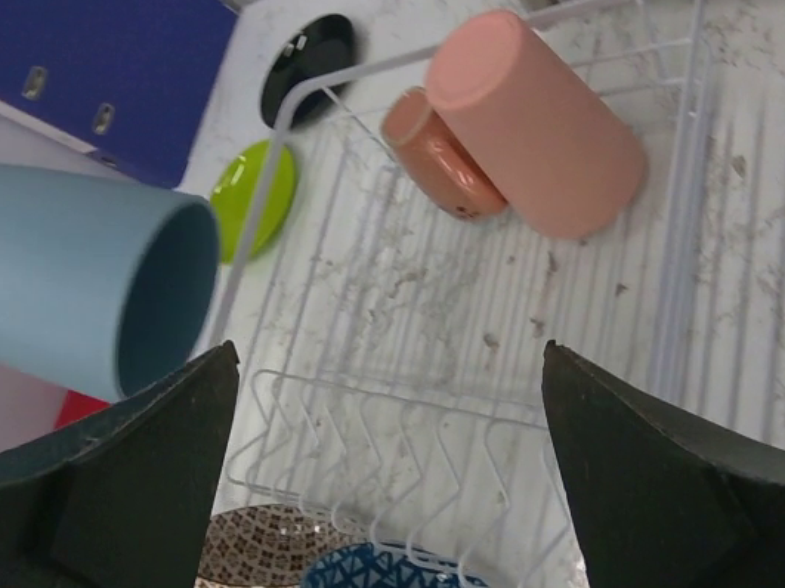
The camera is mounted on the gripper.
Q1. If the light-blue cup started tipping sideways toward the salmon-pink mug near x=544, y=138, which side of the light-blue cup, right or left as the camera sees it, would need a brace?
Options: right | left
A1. right

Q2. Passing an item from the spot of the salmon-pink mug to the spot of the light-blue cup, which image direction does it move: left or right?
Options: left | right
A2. left

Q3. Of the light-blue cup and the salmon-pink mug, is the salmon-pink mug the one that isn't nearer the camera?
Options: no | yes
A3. yes

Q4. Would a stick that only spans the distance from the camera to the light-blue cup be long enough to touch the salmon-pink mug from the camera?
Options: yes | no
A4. no

